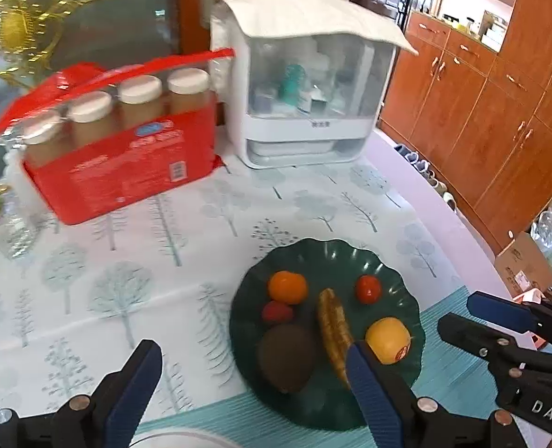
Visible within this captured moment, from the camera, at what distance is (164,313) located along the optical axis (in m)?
0.32

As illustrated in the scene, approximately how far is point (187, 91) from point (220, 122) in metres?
0.25

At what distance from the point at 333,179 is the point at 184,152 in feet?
0.87

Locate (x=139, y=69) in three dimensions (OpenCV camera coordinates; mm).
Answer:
(-162, -202, 300)

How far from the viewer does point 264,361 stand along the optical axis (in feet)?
0.85

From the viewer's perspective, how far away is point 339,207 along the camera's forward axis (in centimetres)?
47.2

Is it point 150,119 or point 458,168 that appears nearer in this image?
point 150,119

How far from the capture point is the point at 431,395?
28.7cm

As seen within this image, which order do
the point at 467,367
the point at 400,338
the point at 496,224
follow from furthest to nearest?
1. the point at 496,224
2. the point at 467,367
3. the point at 400,338

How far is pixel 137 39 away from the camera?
419mm

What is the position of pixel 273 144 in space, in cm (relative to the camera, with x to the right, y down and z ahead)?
(-0.3, -13.6, 48.3)

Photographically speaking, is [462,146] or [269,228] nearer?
[269,228]

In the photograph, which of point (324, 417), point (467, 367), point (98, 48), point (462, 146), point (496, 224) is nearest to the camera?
point (324, 417)

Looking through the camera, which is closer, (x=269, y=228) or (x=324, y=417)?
(x=324, y=417)

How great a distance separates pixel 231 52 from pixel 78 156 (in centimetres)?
24.6

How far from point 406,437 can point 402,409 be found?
0.01 meters

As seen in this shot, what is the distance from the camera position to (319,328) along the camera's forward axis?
30.5cm

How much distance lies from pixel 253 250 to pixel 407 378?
262 millimetres

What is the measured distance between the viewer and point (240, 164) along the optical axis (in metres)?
0.52

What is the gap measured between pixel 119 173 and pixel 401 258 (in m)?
0.44

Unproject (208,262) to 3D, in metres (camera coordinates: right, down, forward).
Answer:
(-0.090, 0.051, 0.378)

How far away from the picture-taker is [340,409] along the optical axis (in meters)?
0.26

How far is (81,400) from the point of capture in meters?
0.06
